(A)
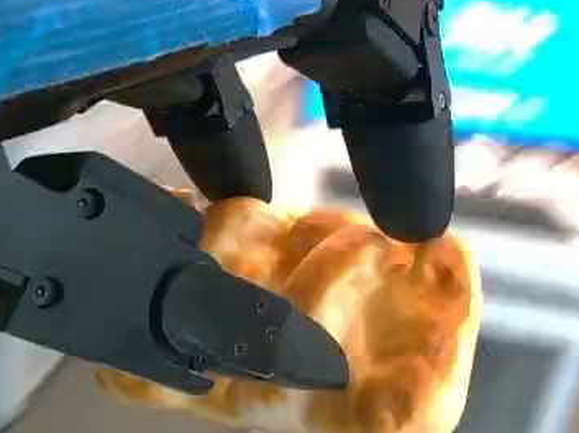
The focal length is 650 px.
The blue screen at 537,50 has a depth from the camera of 93.5 cm.
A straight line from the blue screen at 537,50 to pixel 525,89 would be 6.0 cm long.
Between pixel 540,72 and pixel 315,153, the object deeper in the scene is pixel 315,153.
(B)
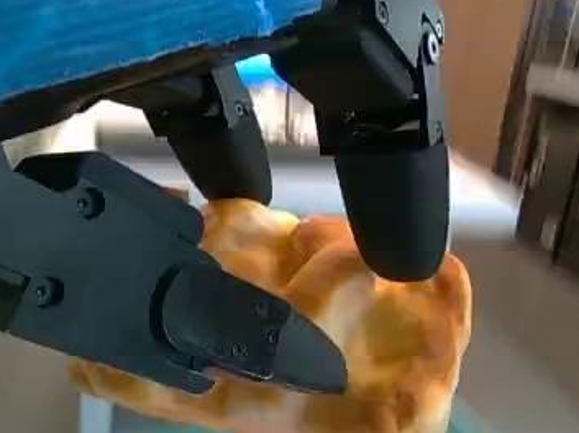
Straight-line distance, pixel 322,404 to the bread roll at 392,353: 2.6 cm.
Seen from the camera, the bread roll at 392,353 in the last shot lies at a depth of 18.0 cm.
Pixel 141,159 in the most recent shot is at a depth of 90.7 cm.
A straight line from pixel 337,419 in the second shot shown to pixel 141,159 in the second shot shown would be 78.1 cm long.
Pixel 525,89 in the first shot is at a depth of 95.6 cm.
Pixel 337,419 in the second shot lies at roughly 16.8 cm from the camera.
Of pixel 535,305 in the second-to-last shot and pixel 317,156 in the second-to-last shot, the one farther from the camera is pixel 317,156 in the second-to-last shot.
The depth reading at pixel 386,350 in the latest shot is 18.1 cm.
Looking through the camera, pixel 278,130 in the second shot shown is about 119.1 cm away.
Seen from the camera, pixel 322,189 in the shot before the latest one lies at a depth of 96.2 cm.
